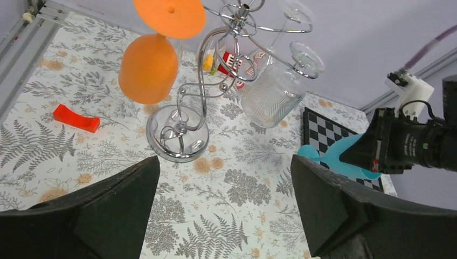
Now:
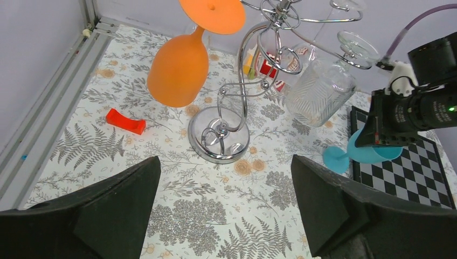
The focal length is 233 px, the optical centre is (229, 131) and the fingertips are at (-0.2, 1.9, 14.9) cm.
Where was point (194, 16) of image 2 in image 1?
[151, 20]
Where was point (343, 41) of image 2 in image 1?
[294, 51]
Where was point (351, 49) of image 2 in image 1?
[301, 60]
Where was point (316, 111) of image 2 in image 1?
[269, 114]
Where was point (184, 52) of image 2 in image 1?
[152, 50]
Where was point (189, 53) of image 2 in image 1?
[157, 52]
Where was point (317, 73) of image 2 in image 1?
[271, 79]
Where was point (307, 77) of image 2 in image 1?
[262, 82]
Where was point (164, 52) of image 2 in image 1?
[131, 50]
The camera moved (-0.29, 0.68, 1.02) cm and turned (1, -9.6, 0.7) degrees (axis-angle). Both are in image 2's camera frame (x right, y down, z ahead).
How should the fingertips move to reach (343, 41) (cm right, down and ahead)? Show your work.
In image 1: (294, 51)
Lens distortion: small
With the camera's turn undone = (294, 51) rotated by (-1, 9.6, -0.7) degrees = (337, 50)
Parallax in y = 50 - 41 = 9 px, too small to triangulate
Estimated depth ~ 26.3 cm
Right of the camera ~ 13.0 cm
Down from the camera ~ -10.4 cm
From the fingertips = (right, down, depth) - fingertips = (13.0, -10.4, 26.3) - (-0.2, 1.9, 14.9) = (13.2, -12.3, 11.4) cm
Between the fingers? no
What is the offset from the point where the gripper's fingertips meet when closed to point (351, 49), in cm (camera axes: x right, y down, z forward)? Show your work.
In image 1: (301, 60)
Lens distortion: small
With the camera's turn undone = (301, 60) rotated by (-1, 9.6, -0.7) degrees = (345, 58)
Parallax in y = 58 - 49 = 9 px, too small to triangulate
Estimated depth ~ 25.6 cm
Right of the camera ~ 13.6 cm
Down from the camera ~ -9.1 cm
From the fingertips = (right, down, depth) - fingertips = (13.6, -9.1, 25.6) - (-0.2, 1.9, 14.9) = (13.8, -11.0, 10.7) cm
Between the fingers? no
